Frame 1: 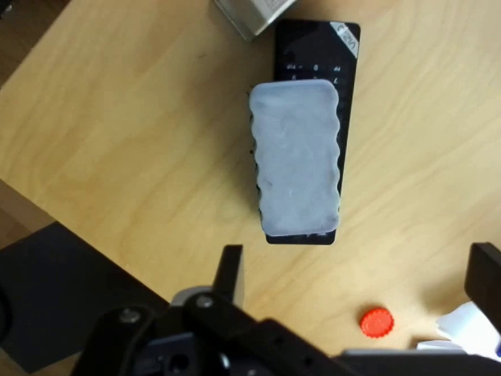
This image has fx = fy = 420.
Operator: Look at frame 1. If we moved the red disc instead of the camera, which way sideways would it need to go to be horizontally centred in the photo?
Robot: left
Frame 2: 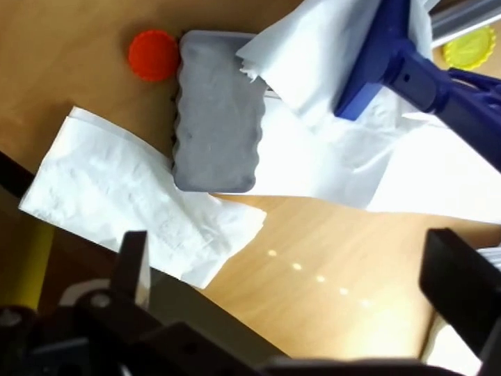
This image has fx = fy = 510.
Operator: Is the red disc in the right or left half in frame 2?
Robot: left
